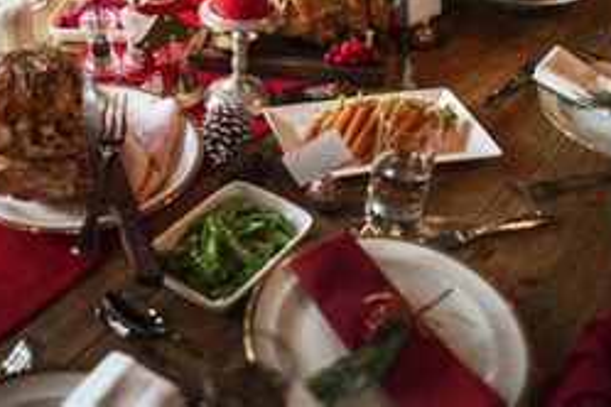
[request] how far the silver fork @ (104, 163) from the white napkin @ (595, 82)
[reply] approx. 58.8 centimetres
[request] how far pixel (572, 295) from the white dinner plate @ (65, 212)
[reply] approx. 47.5 centimetres
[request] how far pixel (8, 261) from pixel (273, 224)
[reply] approx. 24.8 centimetres
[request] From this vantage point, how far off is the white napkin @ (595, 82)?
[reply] approx. 110.4 centimetres
